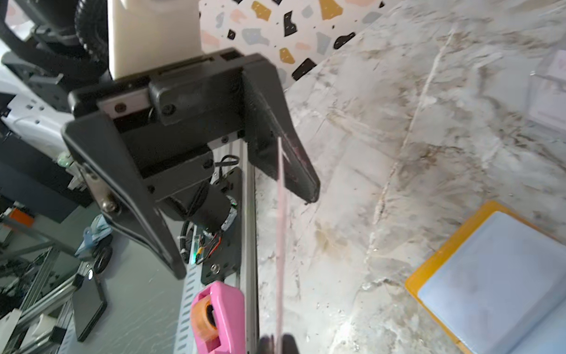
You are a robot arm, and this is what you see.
What is the true 3D distance from the spot at column 520, row 129 to the pink tape dispenser seen at column 218, row 333, in cm?
The distance is about 36.5 centimeters.

Which object, the pink tape dispenser seen at column 218, row 333 or the spot at column 520, row 129, has more distance to the camera?
The pink tape dispenser seen at column 218, row 333, I'd say.

Does the spot at column 384, row 34 appear closer to the camera than the spot at column 423, row 115 in this picture? Yes or no?
No.

In this picture, how far from the camera is the spot at column 149, row 135, in cm?
Its depth is about 17.9 centimeters.

